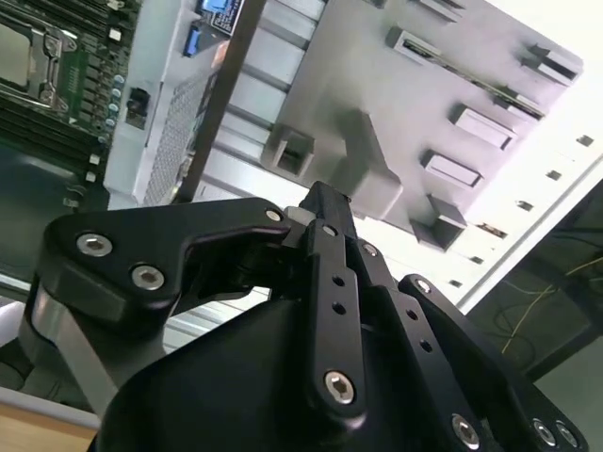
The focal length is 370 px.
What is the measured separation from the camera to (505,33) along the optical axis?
299 millimetres

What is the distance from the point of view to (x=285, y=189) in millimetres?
389

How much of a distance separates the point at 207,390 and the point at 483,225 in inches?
16.10

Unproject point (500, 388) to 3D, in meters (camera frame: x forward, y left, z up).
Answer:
(0.092, -0.050, -0.041)

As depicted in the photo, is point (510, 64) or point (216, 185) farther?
point (216, 185)

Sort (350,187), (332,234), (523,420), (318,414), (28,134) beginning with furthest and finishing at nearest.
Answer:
(28,134)
(350,187)
(332,234)
(523,420)
(318,414)

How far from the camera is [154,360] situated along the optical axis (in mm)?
72

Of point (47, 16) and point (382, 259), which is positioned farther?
point (47, 16)

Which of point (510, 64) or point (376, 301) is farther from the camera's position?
point (510, 64)

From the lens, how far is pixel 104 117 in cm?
33.7

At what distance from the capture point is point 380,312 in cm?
10.1

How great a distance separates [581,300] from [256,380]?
5.468ft

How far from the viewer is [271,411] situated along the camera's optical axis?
0.064m

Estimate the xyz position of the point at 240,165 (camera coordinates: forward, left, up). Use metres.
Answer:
(0.376, 0.060, 0.058)

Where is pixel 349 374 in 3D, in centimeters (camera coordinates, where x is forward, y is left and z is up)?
(7.0, -0.9, -2.8)

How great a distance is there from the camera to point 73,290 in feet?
0.230

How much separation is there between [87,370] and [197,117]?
0.861 ft

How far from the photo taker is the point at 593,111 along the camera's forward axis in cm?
33.7

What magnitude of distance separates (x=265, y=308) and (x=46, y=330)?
0.152 ft

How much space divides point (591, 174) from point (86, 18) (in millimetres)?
479

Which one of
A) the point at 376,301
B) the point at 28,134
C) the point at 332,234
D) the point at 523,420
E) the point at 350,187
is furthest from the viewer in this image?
the point at 28,134

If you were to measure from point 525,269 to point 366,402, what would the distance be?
158.1cm

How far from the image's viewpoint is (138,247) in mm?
80
